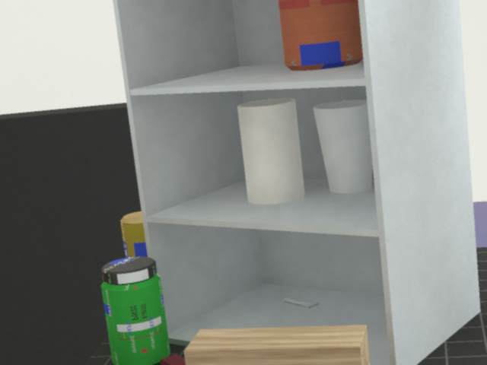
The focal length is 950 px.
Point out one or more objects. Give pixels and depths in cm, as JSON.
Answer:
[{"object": "jar", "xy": [135, 312], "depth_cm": 102.6}]

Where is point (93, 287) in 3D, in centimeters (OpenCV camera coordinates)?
(-45.3, 31.7, 287.1)

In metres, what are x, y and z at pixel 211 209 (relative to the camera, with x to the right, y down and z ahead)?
(-0.036, 0.031, 1.092)

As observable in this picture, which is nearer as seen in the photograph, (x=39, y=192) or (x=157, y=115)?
(x=157, y=115)

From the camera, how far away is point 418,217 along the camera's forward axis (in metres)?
0.97

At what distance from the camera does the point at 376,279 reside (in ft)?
3.87

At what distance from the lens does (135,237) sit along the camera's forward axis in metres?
1.17

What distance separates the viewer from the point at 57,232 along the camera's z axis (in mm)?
2854

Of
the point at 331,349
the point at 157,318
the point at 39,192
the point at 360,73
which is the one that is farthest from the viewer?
the point at 39,192

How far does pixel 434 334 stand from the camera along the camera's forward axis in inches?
39.61

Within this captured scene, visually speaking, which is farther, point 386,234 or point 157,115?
point 157,115

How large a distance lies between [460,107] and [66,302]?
2055 millimetres

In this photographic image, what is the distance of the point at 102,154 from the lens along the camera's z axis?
2.78m

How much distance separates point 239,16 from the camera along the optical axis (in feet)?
3.98

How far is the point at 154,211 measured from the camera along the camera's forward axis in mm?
1105

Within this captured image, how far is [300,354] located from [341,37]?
1.169ft

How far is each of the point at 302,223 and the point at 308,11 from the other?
23.2cm

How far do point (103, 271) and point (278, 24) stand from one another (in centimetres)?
38.0
